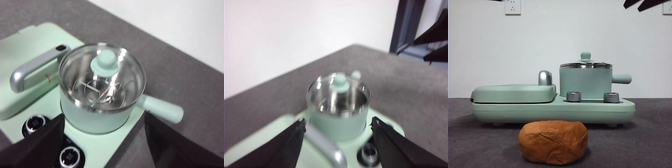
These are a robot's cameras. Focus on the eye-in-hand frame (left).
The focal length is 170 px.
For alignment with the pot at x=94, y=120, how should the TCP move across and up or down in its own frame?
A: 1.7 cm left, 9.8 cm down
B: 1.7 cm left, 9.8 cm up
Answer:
A
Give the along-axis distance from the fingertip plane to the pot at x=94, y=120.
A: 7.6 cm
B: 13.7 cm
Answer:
B
